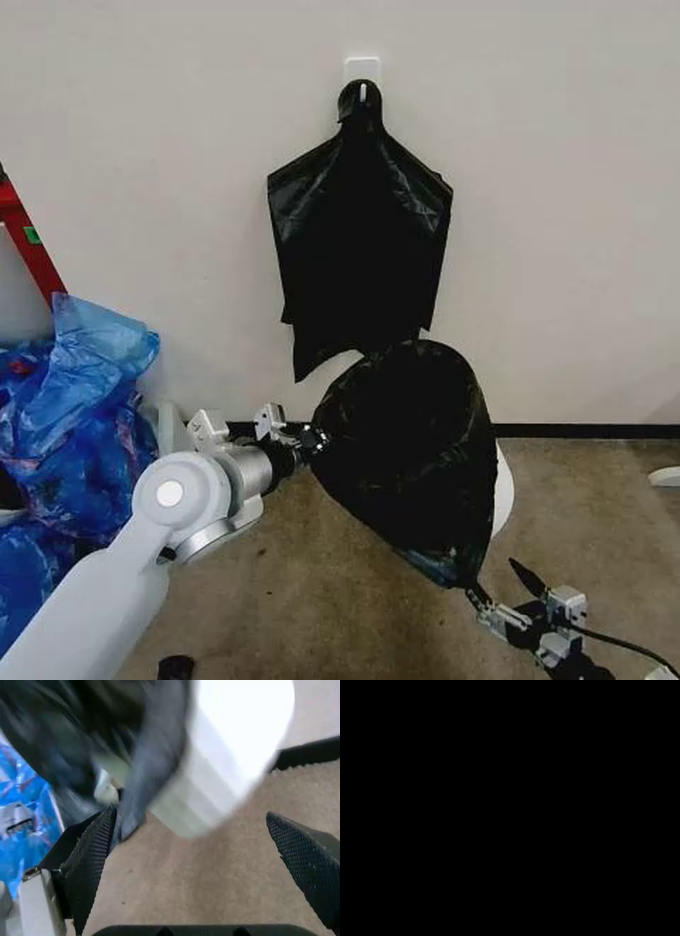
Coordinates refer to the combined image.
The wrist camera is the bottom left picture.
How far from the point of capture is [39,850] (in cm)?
66.6

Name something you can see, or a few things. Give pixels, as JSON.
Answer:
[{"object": "dark film", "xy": [143, 780]}]

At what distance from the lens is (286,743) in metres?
0.483

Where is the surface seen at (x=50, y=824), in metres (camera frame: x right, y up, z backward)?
(-0.459, -0.041, -0.661)

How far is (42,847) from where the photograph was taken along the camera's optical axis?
0.669 m

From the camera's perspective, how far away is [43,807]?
65.2 cm

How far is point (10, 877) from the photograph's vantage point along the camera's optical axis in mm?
604

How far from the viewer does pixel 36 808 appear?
652mm

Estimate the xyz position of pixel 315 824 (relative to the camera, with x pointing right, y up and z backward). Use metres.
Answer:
(0.334, -0.024, -0.386)

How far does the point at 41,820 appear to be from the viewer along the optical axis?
658 millimetres

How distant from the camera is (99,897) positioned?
558mm
